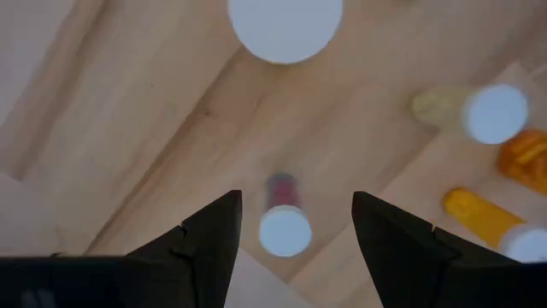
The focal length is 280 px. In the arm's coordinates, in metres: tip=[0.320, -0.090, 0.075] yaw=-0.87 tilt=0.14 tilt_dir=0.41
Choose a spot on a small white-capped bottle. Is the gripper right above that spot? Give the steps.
Small white-capped bottle: at (285, 224)
Spot straight below the gripper: (286, 159)
Gap right in the picture ≈ -0.005 m
Gap up in the picture ≈ -0.020 m
Picture right, in the arm's axes = (cos(yaw), sin(yaw)) = (cos(-0.87), sin(-0.87)) = (0.645, -0.764)
Picture up, in the arm's axes = (-sin(yaw), cos(yaw)) = (0.764, 0.645)
Move = gap right × picture right + gap up × picture up = -0.005 × (0.645, -0.764) + (-0.020) × (0.764, 0.645) = (-0.019, -0.009) m
Goal = tip + move = (0.320, -0.090) + (-0.019, -0.009) = (0.301, -0.099) m
Length of the move = √((-0.019)² + (-0.009)²) = 0.021 m
Lined up (within 0.02 m)? 0.021 ≥ 0.02, so no
